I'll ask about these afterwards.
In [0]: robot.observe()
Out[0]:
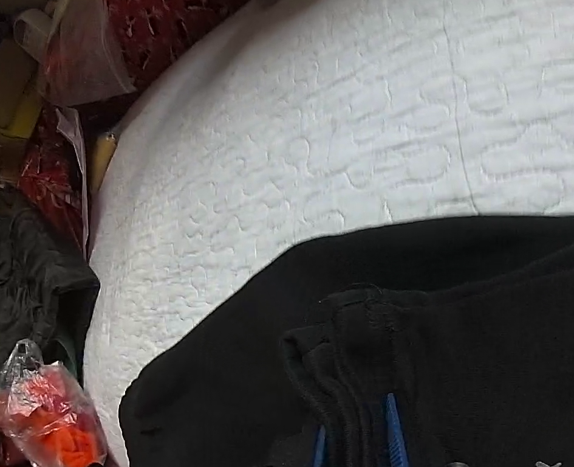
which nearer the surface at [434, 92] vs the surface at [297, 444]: surface at [297, 444]
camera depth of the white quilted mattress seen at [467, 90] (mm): 148
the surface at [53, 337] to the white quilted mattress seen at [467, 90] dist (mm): 625
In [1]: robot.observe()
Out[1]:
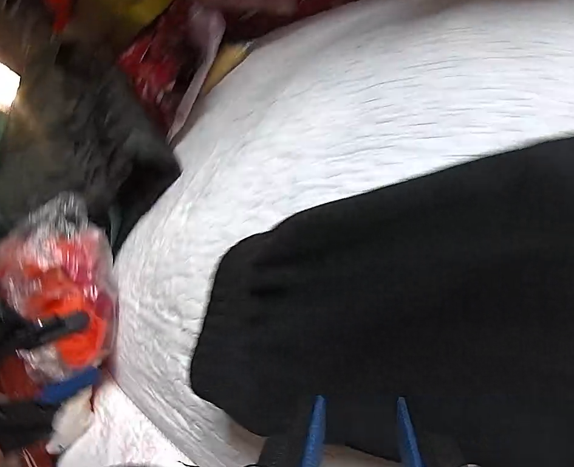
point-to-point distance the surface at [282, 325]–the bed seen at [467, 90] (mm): 197
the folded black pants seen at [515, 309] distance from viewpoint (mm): 125
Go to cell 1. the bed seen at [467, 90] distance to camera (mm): 225
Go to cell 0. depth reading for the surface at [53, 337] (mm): 508
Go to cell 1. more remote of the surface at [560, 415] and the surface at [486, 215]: surface at [486, 215]
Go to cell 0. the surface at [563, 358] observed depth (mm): 88
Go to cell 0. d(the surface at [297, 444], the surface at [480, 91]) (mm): 156
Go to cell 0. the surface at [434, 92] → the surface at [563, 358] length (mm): 130
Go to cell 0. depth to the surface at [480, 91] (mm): 143
